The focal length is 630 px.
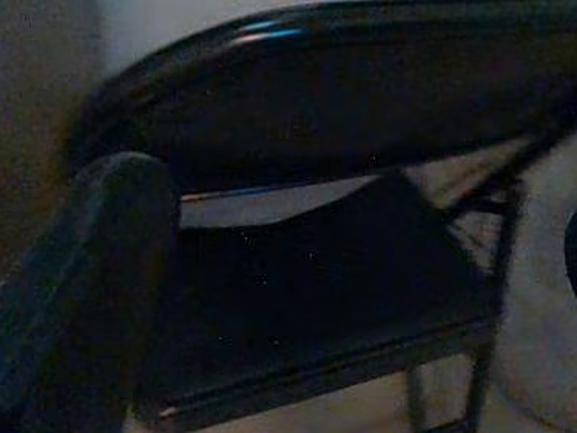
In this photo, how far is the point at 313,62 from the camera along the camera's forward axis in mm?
285

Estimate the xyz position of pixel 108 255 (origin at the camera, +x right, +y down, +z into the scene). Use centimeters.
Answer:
(-2.1, 0.5, 7.7)

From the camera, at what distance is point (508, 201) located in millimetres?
591

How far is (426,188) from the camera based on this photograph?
2.321 feet

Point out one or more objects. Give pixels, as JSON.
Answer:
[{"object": "seat", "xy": [301, 316]}]

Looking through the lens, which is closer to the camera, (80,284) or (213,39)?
(80,284)

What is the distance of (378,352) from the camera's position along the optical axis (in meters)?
0.569

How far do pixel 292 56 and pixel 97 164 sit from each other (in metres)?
0.193

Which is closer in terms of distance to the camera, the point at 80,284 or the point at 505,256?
the point at 80,284

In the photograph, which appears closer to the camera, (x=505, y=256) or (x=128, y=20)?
(x=505, y=256)

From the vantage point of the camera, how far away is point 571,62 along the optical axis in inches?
14.42

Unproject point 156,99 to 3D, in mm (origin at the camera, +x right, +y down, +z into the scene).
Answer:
(-58, -52, 277)

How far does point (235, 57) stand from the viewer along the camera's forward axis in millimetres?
263

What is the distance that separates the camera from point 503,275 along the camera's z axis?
62.2 cm

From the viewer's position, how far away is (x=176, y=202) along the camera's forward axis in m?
0.108

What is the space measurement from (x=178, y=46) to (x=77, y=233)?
0.679 feet

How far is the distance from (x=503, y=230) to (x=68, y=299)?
23.03 inches

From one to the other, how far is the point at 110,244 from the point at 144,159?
0.023 metres
